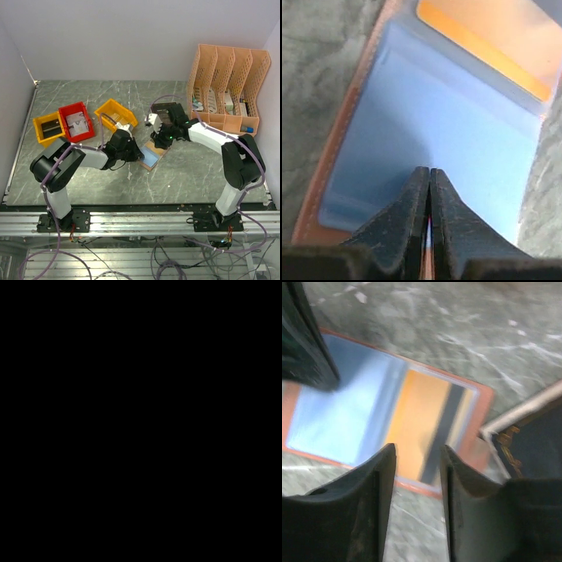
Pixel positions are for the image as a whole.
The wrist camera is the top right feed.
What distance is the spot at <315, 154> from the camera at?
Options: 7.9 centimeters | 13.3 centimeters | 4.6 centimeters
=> 13.3 centimeters
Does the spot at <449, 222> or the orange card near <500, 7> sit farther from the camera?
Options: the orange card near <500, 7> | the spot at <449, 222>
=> the orange card near <500, 7>
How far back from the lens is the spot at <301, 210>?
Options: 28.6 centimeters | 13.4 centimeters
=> 13.4 centimeters
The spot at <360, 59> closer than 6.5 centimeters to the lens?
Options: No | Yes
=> No
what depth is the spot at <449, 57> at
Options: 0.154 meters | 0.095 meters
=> 0.154 meters
